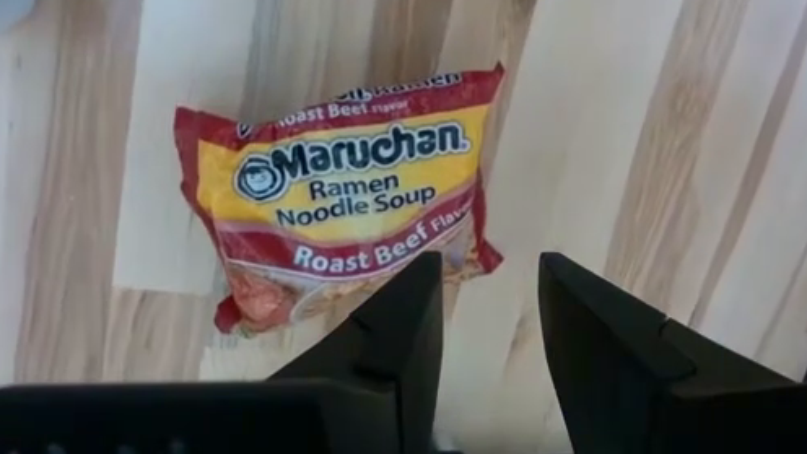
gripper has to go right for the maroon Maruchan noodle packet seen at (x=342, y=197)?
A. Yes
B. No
B.
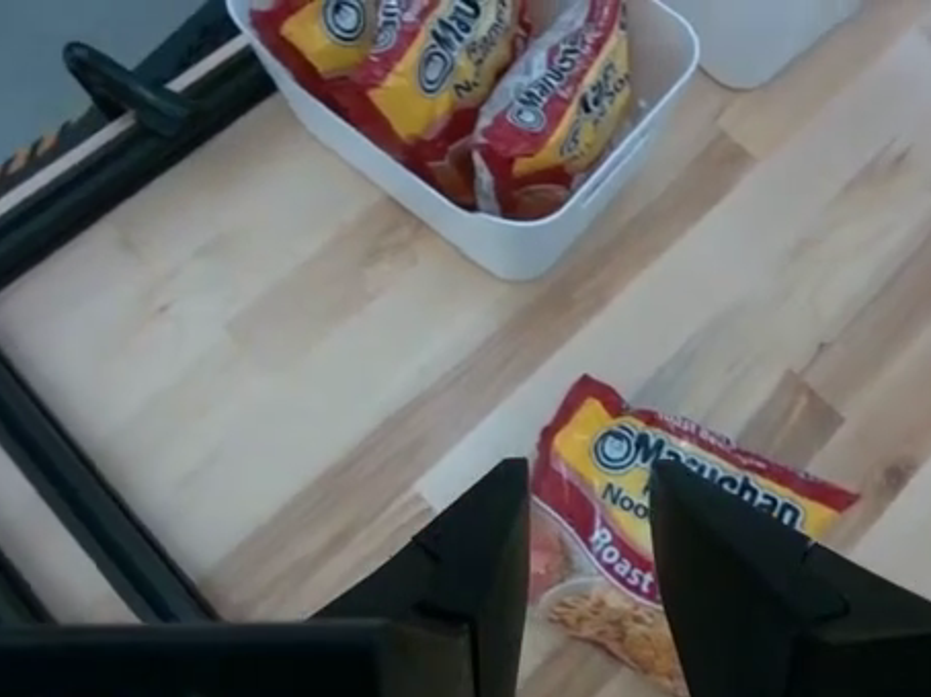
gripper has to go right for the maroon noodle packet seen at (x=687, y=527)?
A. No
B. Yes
B.
